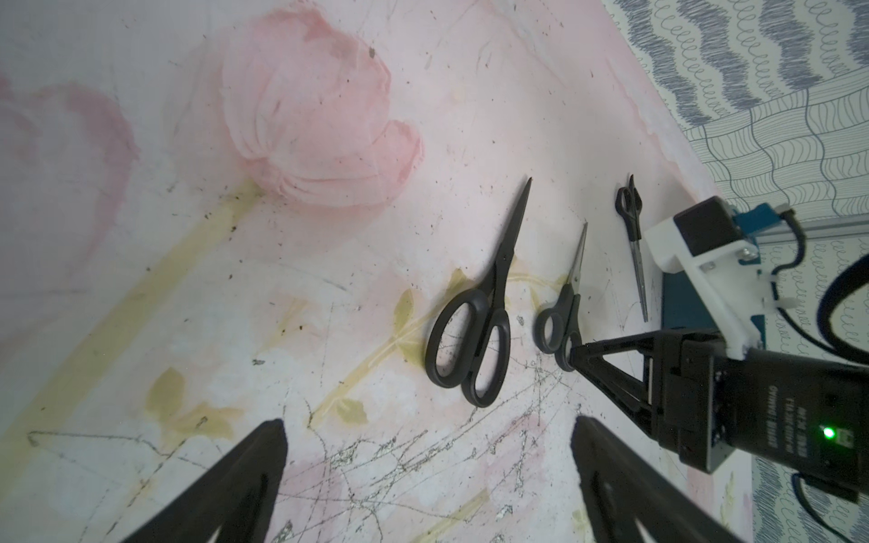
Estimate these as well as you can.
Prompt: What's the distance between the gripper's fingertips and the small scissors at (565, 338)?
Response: 0.205m, roughly.

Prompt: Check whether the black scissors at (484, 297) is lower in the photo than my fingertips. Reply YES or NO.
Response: NO.

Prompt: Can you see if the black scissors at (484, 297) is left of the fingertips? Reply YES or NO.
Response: NO

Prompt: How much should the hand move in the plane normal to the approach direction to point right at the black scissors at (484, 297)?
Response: The gripper should go 0.039m right and 0.027m down.

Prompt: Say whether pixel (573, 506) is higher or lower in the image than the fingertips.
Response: Pixel (573, 506) is lower in the image.

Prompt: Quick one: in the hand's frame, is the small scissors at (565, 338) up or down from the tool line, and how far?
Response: The gripper should go 0.084m down.

